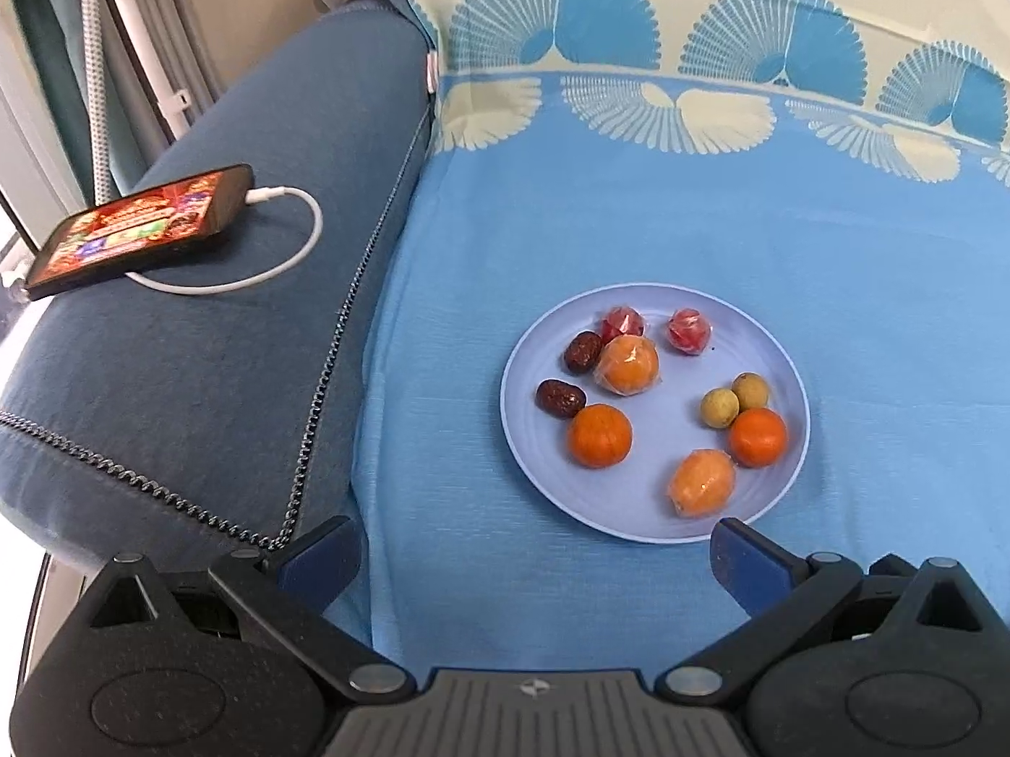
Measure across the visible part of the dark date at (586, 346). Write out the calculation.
Physical span ≈ 3.3 cm
Endpoints: (570, 372), (595, 333)
Span in pixels = √((595 - 570)² + (372 - 333)²) = 46 px
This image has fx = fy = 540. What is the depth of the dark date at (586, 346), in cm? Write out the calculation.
Distance from the camera = focal length × physical span / span in pixels = 540 × 3.3 / 46 = 38.7 cm
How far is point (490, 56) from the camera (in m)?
0.577
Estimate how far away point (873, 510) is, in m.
0.296
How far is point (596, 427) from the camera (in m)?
0.315
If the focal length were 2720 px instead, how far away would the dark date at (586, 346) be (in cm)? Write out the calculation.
Distance from the camera = focal length × physical span / span in pixels = 2720 × 3.3 / 46 = 195.1 cm
